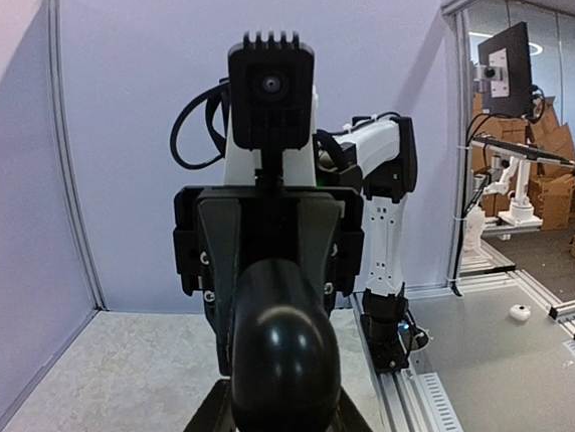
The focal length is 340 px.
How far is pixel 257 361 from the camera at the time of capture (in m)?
0.065

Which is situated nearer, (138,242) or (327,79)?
(327,79)

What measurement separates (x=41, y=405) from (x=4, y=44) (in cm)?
78.6

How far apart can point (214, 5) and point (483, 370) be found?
0.975 meters

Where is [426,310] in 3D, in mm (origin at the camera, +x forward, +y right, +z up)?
(783, 347, -233)

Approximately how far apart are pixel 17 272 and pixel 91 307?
1.082ft

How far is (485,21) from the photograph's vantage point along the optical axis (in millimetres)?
3047

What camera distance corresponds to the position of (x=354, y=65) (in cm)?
72.4

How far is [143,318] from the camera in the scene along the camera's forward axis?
0.824 meters

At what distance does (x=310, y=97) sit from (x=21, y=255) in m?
0.783

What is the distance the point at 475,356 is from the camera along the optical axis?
0.595 meters

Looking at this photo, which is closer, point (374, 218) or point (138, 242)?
point (374, 218)

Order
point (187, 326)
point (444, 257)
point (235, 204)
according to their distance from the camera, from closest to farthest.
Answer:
point (235, 204)
point (187, 326)
point (444, 257)

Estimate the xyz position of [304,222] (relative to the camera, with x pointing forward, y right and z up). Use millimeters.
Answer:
(150, 7, -3)

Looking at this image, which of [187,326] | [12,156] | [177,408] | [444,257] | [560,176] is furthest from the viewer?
[560,176]

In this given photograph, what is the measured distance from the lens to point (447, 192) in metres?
0.809

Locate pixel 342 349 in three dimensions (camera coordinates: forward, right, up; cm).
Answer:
(67.7, 11.6, -28.0)

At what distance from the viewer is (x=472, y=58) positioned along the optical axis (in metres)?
0.722

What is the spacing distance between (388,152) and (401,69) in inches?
15.12

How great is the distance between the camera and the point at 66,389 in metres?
0.546

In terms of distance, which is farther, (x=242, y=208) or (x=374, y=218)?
(x=374, y=218)

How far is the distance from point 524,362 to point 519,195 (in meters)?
0.886

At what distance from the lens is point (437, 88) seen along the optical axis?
2.403ft
